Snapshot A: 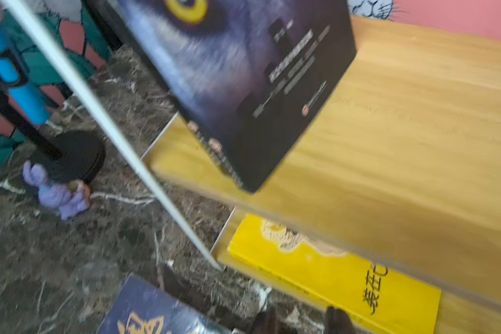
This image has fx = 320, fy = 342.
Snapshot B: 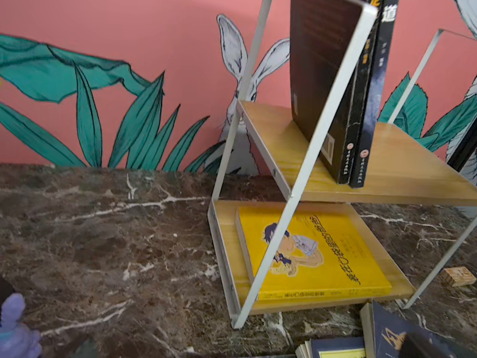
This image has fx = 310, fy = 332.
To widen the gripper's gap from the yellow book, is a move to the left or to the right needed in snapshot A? Left
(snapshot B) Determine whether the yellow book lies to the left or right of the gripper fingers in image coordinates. Right
